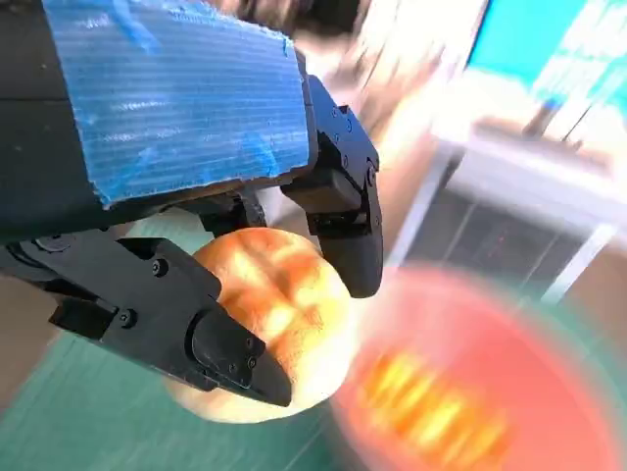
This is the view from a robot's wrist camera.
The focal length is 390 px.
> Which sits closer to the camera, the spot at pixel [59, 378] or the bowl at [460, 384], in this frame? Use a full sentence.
Measured from the camera, the closer of the spot at pixel [59, 378] and the bowl at [460, 384] is the spot at pixel [59, 378].
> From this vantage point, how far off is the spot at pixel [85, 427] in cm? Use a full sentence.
Relative to the camera, the spot at pixel [85, 427] sits at a depth of 26.2 cm.
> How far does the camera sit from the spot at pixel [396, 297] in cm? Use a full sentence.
The spot at pixel [396, 297] sits 33.4 cm from the camera.
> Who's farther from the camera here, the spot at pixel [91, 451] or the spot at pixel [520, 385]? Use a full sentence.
Out of the spot at pixel [91, 451] and the spot at pixel [520, 385], the one further from the camera is the spot at pixel [520, 385].
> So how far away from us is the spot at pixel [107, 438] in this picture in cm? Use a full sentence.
The spot at pixel [107, 438] lies at roughly 25.9 cm from the camera.
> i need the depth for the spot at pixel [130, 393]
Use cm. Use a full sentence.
In this image, the depth of the spot at pixel [130, 393] is roughly 28.9 cm.
